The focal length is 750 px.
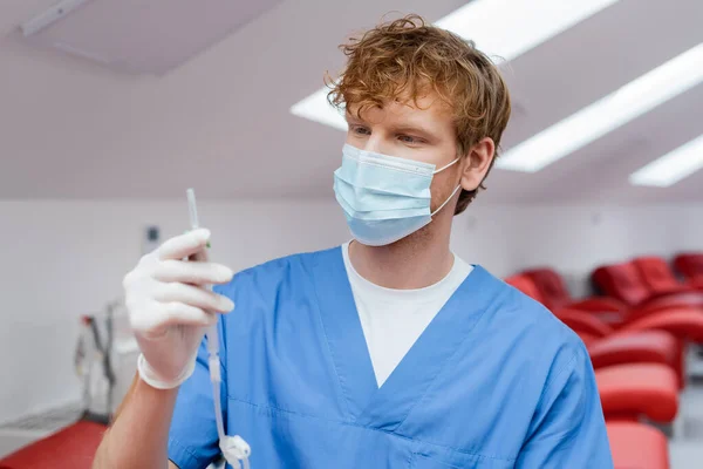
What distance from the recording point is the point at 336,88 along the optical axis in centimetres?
134

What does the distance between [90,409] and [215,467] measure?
39 cm

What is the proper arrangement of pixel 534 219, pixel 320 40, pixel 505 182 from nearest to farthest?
1. pixel 320 40
2. pixel 505 182
3. pixel 534 219

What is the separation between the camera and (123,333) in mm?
2244

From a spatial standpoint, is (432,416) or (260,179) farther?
(260,179)

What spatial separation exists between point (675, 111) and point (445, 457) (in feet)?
13.5

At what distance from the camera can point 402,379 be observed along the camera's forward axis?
1.22 m

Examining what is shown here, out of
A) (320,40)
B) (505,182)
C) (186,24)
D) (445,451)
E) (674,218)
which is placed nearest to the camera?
(445,451)

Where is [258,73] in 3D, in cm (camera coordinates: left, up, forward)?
(26, 45, 211)

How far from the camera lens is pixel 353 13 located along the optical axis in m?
2.02

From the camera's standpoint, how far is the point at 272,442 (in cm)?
120

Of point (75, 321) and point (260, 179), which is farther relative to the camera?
point (260, 179)

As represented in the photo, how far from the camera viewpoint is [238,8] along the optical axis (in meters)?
1.65

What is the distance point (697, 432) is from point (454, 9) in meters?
2.75

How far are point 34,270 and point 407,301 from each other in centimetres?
127

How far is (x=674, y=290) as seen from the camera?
20.3ft

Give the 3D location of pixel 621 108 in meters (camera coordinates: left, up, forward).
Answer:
(-1.66, 0.77, 4.61)

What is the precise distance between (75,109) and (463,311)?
1078 mm

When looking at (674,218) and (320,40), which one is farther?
(674,218)

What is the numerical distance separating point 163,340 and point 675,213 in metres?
7.96

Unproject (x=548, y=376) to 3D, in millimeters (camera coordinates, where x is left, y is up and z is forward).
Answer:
(-319, -230, 1215)

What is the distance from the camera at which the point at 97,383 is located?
7.65ft

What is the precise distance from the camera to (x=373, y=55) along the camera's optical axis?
1.30 m
